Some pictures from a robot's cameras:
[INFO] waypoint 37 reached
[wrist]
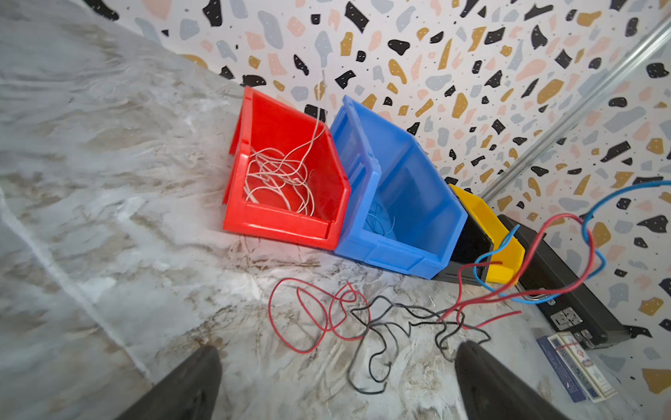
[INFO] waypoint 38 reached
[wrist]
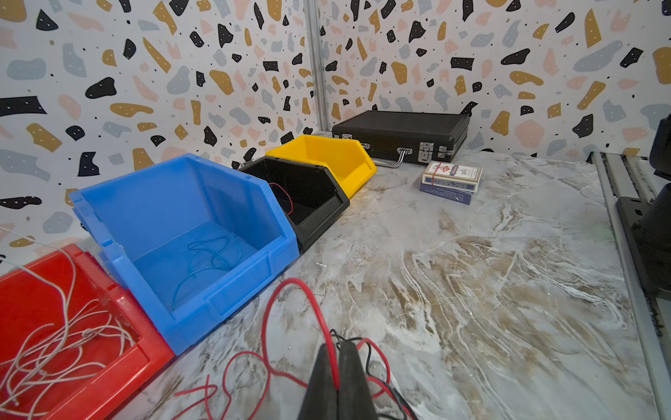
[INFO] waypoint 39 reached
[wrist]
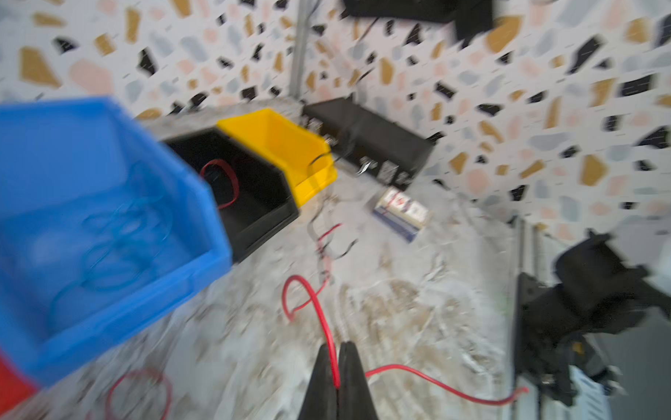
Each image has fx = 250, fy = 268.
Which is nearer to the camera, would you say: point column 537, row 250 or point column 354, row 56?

Point column 537, row 250.

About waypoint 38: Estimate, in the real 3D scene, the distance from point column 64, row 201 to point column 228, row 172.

Around 13.5 inches.

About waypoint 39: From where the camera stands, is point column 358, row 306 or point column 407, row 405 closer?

Point column 407, row 405.

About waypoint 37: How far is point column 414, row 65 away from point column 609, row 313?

Around 26.2 inches.

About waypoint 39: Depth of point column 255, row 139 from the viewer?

Around 18.7 inches.

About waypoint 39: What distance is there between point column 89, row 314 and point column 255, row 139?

Around 13.3 inches.

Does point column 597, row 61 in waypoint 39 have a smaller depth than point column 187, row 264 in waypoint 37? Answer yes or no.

No.

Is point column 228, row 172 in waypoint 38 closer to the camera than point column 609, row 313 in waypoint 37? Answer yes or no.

Yes.

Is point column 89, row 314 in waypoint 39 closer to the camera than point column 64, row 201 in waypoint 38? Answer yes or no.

Yes.

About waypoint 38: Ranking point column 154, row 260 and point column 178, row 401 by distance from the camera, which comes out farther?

Point column 154, row 260.

